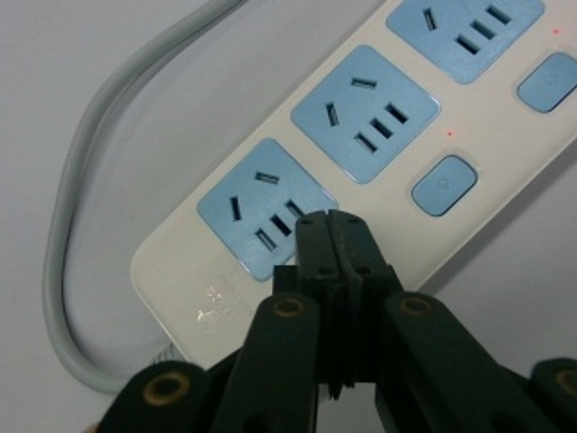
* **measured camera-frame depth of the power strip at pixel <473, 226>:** 11 cm
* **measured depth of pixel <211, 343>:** 12 cm
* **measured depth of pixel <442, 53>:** 12 cm
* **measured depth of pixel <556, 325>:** 12 cm
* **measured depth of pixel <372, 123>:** 12 cm
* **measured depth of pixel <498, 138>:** 11 cm
